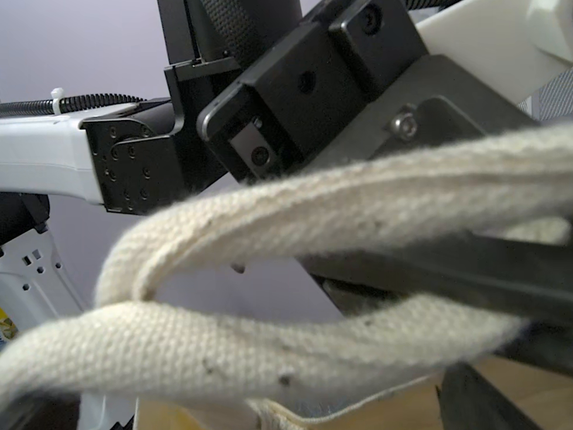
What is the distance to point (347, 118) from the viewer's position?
0.404ft

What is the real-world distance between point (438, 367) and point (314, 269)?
0.120 ft

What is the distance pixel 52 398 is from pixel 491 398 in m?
0.087

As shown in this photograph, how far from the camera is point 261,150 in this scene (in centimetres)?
12.1

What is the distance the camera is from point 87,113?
9.81 inches

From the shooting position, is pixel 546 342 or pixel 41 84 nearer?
pixel 546 342

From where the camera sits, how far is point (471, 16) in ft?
0.420

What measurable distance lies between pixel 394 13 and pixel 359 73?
0.019 metres

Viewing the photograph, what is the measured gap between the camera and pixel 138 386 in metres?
0.069

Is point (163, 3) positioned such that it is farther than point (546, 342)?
Yes

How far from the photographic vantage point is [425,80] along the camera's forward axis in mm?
110

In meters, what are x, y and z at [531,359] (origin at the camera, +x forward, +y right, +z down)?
(0.079, 0.044, 0.024)

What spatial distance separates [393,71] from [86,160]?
197 millimetres

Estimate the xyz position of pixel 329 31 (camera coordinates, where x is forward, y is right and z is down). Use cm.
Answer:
(11.4, 1.3, -5.2)

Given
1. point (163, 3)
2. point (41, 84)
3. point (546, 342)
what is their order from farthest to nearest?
point (41, 84) → point (163, 3) → point (546, 342)

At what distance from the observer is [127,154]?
0.216m

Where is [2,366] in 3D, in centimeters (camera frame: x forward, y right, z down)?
(7.3, -5.3, 2.6)

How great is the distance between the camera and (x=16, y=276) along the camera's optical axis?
0.343 m

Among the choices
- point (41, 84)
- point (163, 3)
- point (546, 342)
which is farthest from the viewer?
point (41, 84)

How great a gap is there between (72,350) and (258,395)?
0.033 metres

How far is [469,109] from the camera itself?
0.097 meters
